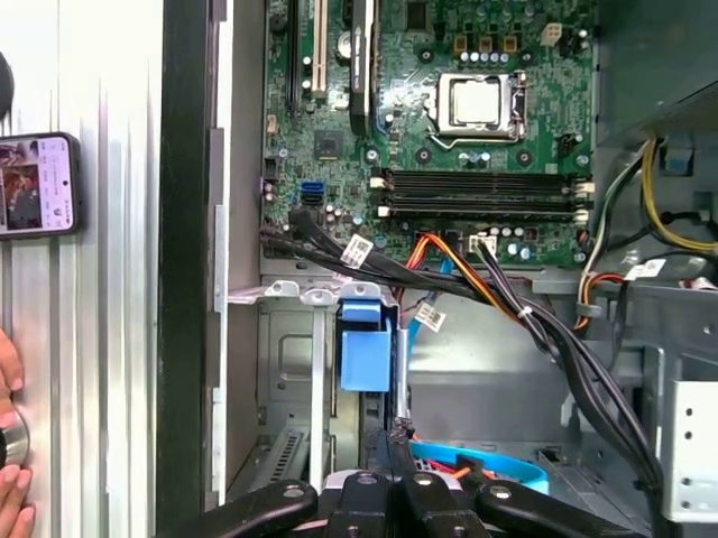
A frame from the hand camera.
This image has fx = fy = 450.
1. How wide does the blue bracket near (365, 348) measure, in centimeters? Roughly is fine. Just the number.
2
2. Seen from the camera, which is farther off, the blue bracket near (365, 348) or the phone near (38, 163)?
phone
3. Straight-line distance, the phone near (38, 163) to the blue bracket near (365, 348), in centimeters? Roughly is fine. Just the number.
32
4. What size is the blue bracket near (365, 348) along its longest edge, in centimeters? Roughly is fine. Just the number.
4
